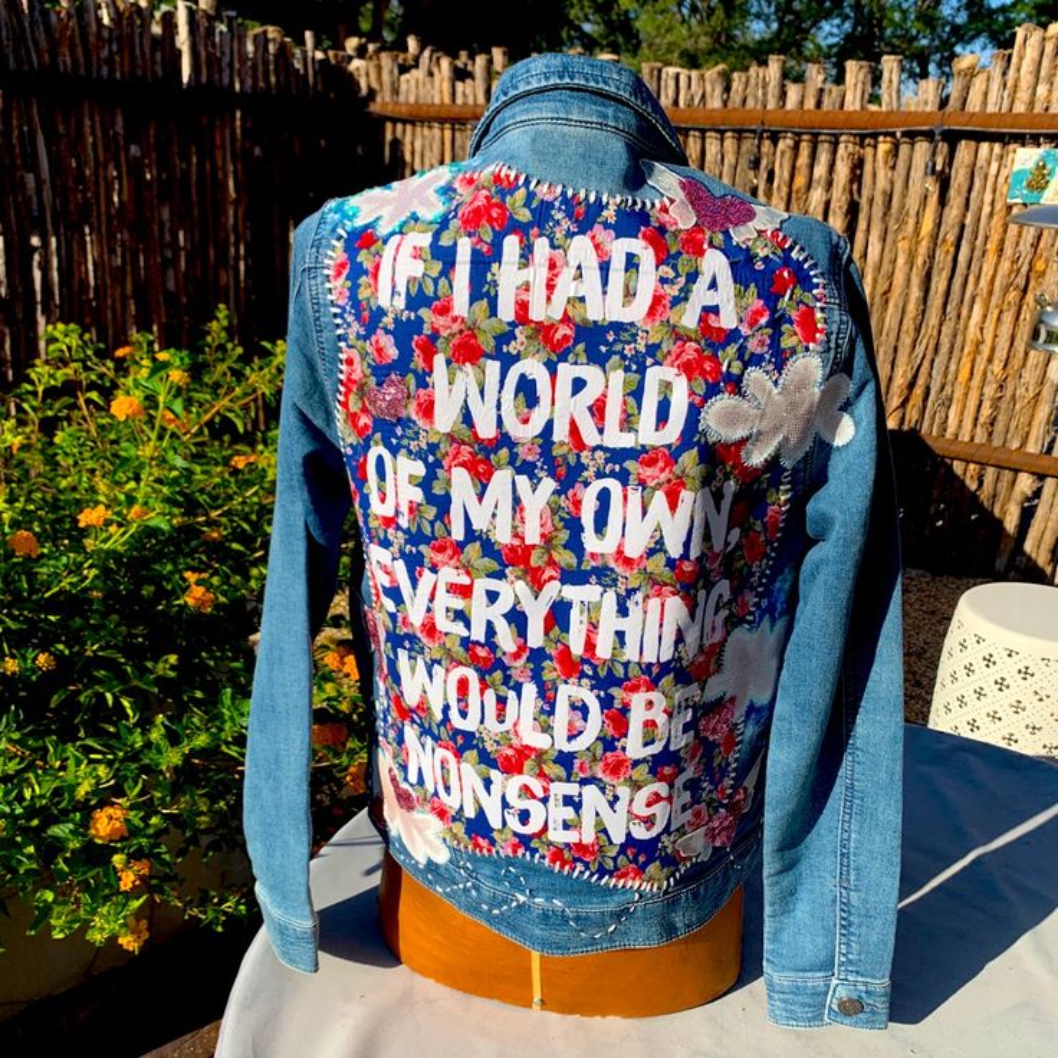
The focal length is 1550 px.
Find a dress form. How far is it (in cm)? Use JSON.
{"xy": [548, 973], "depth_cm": 125.4}
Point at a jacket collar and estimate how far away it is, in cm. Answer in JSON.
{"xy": [577, 109], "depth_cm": 112.1}
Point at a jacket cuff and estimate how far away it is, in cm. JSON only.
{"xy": [827, 1001], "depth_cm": 124.8}
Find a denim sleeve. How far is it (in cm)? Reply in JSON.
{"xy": [837, 725], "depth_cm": 123.4}
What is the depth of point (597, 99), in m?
1.126
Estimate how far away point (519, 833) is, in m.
1.212
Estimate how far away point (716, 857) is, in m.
1.266
